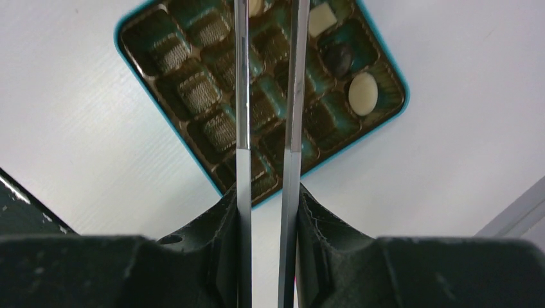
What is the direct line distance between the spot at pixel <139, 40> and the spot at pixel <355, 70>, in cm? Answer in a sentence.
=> The distance is about 18.3 centimeters.
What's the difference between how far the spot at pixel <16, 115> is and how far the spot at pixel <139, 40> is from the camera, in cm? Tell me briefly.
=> Roughly 4.3 centimeters.
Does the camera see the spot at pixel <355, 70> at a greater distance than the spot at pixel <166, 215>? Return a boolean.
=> False
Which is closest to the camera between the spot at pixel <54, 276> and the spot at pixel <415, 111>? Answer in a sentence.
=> The spot at pixel <54, 276> is nearer the lens.
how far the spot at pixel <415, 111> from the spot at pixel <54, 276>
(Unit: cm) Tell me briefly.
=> roughly 32.3 centimeters
